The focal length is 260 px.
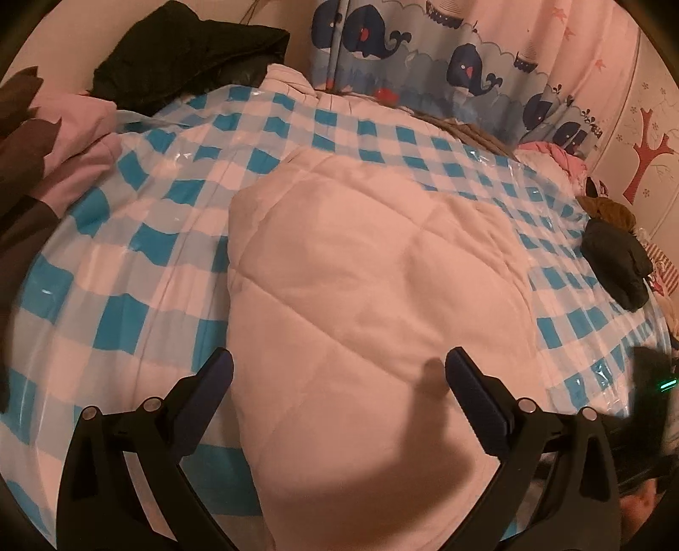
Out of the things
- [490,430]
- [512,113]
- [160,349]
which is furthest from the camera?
[512,113]

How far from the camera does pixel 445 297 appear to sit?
125mm

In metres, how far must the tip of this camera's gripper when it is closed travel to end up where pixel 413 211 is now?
0.091

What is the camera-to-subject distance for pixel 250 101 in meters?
0.413

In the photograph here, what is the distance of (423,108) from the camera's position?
728mm

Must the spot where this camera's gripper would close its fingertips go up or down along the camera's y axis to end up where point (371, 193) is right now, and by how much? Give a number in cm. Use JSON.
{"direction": "up", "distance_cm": 8.6}

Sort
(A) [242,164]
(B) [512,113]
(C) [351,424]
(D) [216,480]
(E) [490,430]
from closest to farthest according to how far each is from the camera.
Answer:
(E) [490,430]
(C) [351,424]
(D) [216,480]
(A) [242,164]
(B) [512,113]

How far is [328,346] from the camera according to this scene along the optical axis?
4.28 inches

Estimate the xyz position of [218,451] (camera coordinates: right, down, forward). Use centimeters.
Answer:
(-7.7, 11.4, 13.0)

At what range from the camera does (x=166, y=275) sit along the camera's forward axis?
0.205 metres

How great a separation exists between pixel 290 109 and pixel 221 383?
1.740 feet

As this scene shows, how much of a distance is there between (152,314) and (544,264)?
584 mm

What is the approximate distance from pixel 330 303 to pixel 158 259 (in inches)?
7.79

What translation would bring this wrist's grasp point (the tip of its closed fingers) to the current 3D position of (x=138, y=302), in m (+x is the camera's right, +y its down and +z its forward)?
(-0.168, -0.013, 0.044)

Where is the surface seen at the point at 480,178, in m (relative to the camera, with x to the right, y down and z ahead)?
(0.338, -0.235, 0.524)

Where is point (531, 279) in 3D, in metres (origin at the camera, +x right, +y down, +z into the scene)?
(0.325, 0.004, 0.353)

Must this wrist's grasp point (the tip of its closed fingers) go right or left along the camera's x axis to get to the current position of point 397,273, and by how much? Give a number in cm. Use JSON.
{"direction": "right", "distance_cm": 3.0}

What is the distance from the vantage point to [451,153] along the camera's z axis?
1.786 feet

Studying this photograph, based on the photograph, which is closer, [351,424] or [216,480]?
[351,424]

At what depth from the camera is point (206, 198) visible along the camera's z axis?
0.943 ft

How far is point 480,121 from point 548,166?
0.366 meters

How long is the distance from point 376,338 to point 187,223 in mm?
249

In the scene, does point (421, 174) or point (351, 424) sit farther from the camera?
point (421, 174)

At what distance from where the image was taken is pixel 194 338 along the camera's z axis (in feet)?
0.588

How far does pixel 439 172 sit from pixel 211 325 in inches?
20.55

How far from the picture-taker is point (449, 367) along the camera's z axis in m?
0.098

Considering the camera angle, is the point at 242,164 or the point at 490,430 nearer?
the point at 490,430
